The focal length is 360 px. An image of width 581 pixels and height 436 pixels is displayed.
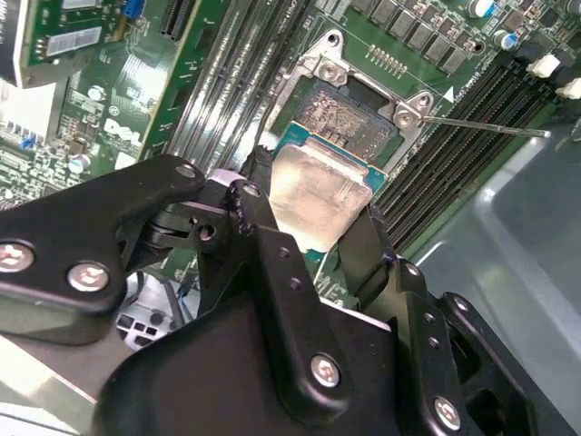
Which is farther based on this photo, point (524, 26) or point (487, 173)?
point (487, 173)

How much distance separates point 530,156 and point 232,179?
6.58 inches

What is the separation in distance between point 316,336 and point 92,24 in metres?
0.14

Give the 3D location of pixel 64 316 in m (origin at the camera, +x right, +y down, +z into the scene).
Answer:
(-0.034, 0.015, 0.055)

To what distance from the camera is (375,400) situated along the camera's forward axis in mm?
70

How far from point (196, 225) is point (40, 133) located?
14.8cm

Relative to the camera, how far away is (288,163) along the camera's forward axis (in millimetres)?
138

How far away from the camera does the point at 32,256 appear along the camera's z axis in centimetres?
5.8

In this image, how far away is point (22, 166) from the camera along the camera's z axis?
0.696 ft

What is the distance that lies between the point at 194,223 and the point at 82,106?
136 millimetres

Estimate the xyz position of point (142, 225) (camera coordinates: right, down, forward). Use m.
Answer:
(-0.037, 0.002, 0.090)

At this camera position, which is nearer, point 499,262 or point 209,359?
point 209,359

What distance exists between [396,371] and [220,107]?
0.15 metres

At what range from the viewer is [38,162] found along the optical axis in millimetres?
210

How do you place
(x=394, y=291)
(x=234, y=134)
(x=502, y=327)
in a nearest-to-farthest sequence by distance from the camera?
(x=394, y=291) < (x=502, y=327) < (x=234, y=134)

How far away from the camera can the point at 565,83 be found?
6.44 inches

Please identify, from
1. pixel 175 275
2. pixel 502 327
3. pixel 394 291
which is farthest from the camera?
pixel 175 275

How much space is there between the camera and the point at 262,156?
139mm

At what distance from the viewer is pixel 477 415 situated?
89 mm

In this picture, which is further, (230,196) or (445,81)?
(445,81)

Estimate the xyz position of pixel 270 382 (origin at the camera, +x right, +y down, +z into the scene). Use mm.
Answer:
(-3, 29, 62)

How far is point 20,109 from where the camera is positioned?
0.18 metres
